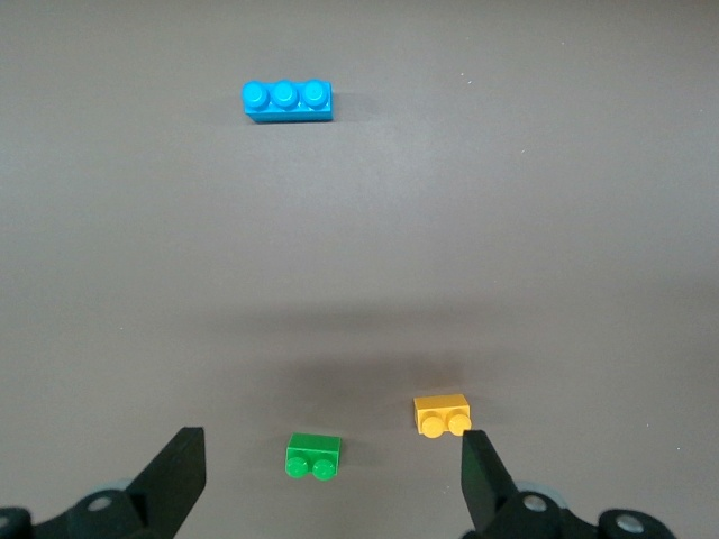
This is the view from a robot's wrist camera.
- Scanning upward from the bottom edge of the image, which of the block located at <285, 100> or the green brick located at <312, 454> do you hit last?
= the block
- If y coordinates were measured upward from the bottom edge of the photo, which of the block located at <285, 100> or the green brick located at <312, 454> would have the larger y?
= the block
